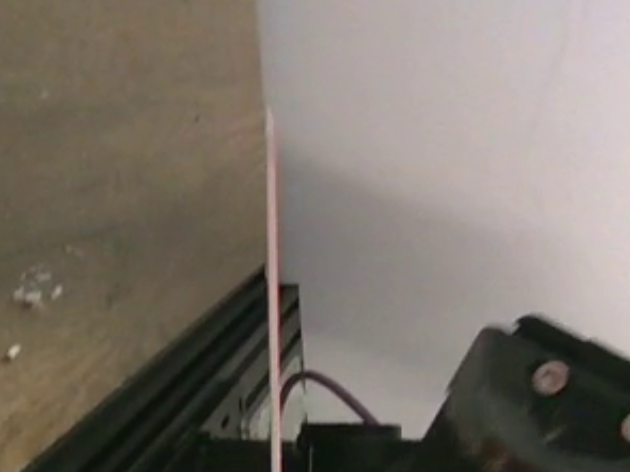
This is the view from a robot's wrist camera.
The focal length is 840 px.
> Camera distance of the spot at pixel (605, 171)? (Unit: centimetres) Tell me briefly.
70.4 centimeters or so.
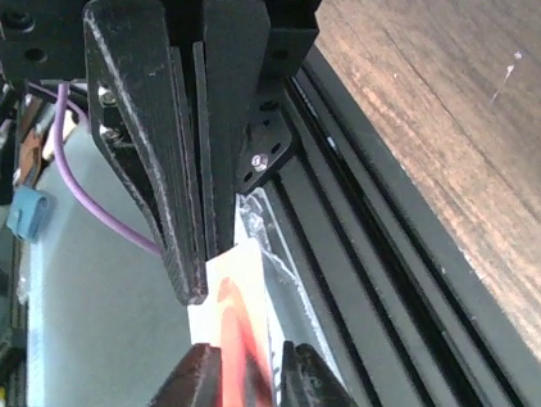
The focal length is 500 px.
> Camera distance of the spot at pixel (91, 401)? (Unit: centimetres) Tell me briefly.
51.2 centimeters or so.
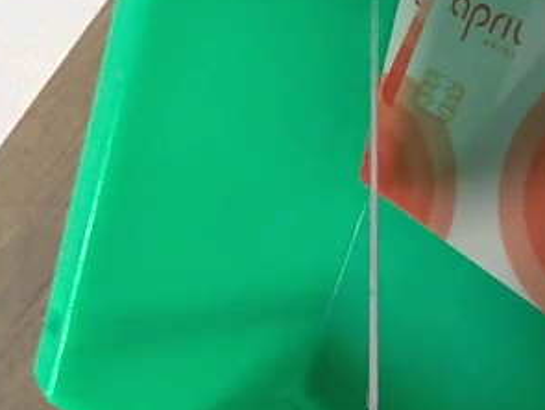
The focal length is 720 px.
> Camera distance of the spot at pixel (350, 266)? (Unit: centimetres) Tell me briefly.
19.4 centimeters or so.
